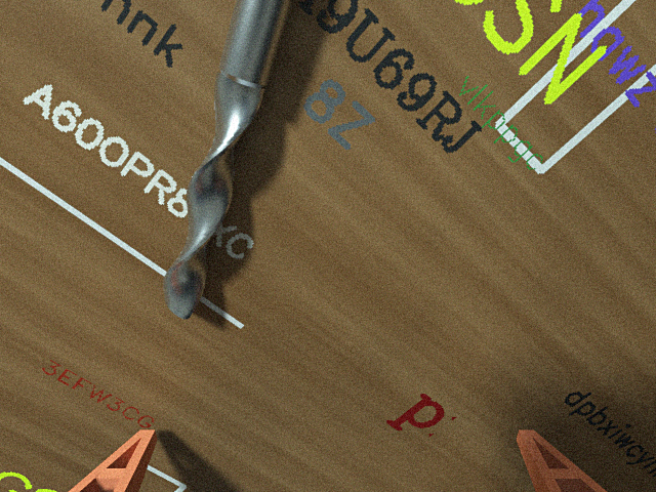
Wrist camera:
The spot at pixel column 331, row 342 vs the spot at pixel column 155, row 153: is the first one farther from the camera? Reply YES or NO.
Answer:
YES
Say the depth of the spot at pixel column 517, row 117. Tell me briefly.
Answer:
Around 0.099 m.
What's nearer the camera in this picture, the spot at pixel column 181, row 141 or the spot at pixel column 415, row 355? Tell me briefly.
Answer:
The spot at pixel column 181, row 141 is nearer the lens.
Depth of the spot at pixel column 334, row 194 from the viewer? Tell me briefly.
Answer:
Approximately 0.106 m.
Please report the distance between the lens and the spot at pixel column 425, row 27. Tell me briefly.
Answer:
It's roughly 0.092 m from the lens.
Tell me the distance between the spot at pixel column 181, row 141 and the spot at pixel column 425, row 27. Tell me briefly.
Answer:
About 0.056 m, straight-line.
